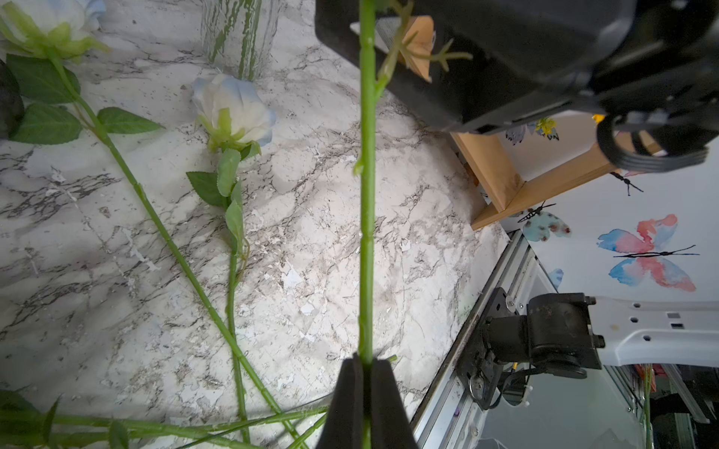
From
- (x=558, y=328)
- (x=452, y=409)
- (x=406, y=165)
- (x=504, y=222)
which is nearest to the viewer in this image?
(x=558, y=328)

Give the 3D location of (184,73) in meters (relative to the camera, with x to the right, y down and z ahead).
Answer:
(-0.212, -0.173, 0.300)

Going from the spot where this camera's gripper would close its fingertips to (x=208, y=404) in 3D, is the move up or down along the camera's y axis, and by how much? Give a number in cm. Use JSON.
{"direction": "down", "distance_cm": 8.8}

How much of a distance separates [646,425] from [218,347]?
983 millimetres

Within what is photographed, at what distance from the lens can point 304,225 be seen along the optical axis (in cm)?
31.7

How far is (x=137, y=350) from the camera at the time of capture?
201 mm

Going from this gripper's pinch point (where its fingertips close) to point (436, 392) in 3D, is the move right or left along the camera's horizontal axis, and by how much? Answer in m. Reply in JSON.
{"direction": "right", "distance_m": 0.098}

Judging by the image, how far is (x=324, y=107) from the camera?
407 millimetres

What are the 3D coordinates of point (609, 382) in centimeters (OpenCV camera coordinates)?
(58.6, 34.2, 59.9)

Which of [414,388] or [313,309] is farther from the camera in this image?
[414,388]

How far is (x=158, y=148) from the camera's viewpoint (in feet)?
0.847

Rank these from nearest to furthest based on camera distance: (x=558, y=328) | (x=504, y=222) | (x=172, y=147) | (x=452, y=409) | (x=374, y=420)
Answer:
1. (x=374, y=420)
2. (x=172, y=147)
3. (x=558, y=328)
4. (x=452, y=409)
5. (x=504, y=222)

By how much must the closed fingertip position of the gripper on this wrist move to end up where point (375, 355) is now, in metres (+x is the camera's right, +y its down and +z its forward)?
(0.015, 0.095, 0.214)

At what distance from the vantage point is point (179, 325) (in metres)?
0.220

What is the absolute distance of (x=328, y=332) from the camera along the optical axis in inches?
11.31

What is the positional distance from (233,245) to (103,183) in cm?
11.7

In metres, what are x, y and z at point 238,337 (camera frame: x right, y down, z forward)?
(-0.119, 0.097, 0.240)

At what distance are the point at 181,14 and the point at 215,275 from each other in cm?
32.4

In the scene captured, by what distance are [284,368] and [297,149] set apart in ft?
0.834

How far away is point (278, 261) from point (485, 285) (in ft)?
1.293

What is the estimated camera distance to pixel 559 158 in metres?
0.506

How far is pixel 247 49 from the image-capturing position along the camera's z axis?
0.987ft

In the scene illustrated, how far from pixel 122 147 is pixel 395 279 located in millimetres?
336

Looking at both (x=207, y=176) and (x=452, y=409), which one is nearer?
(x=207, y=176)

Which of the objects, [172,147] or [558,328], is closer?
[172,147]

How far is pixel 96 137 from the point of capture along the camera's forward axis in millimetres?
233

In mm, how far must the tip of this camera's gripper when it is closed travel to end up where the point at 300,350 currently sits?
195
